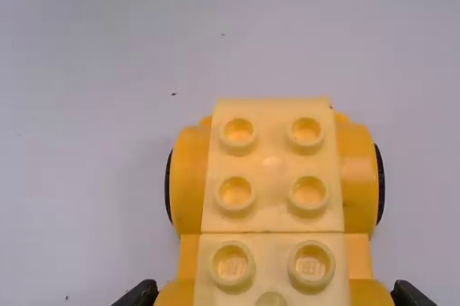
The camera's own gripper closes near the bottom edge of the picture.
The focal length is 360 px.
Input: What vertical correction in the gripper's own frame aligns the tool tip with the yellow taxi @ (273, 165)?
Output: 3.7 centimetres up.
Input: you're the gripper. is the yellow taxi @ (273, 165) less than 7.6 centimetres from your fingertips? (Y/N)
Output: Y.
